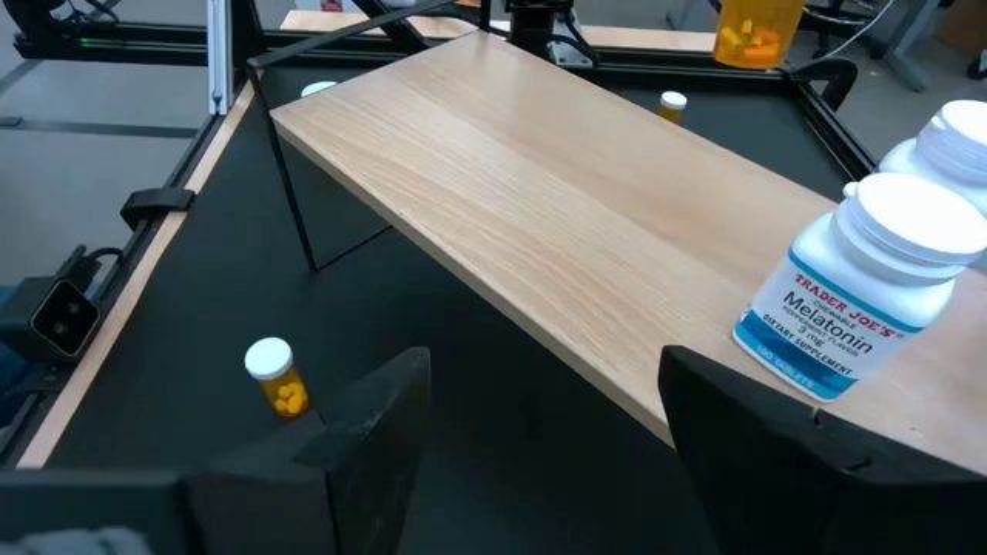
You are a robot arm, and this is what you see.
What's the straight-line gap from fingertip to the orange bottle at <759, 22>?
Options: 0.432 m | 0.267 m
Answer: 0.267 m
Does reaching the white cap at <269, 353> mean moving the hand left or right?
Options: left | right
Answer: left
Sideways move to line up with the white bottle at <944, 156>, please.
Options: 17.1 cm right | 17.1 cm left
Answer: 17.1 cm right
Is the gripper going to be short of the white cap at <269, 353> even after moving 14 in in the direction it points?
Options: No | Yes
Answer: No
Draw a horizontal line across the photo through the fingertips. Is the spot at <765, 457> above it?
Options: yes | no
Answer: no
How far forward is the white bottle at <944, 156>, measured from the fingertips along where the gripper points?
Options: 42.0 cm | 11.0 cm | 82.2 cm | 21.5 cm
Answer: 11.0 cm
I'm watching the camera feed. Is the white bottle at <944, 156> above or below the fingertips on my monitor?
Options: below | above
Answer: above
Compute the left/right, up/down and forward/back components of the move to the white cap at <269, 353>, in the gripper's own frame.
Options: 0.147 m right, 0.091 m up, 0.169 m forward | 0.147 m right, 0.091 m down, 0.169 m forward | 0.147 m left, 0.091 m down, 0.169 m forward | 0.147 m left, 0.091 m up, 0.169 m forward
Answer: 0.147 m left, 0.091 m down, 0.169 m forward
